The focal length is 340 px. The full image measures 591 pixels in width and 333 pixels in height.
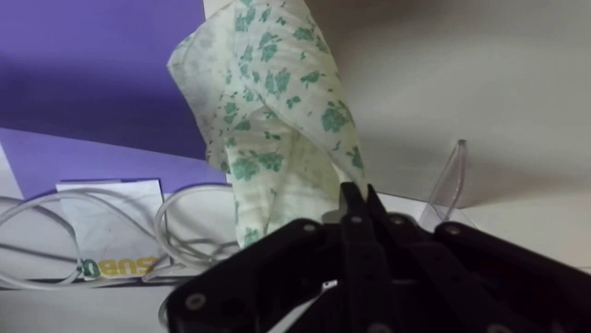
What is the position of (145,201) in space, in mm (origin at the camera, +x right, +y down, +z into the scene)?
(-201, 44, 449)

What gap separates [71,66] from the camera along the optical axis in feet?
1.237

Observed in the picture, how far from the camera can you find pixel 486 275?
110 mm

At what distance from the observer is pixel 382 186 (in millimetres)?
482

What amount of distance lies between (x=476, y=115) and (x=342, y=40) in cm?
20.9

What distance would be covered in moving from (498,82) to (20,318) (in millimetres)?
768

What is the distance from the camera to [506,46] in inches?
16.36

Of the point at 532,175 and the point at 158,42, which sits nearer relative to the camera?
the point at 158,42

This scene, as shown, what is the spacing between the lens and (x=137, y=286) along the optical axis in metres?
0.515

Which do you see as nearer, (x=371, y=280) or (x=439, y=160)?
(x=371, y=280)

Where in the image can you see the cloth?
(286,88)

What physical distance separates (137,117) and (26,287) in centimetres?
31.3

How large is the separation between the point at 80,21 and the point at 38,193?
22.4 centimetres

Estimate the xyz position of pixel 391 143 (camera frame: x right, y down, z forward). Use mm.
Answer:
(127, -33, 456)

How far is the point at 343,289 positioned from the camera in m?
0.093

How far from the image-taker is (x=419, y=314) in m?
0.085

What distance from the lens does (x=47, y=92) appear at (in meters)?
0.386
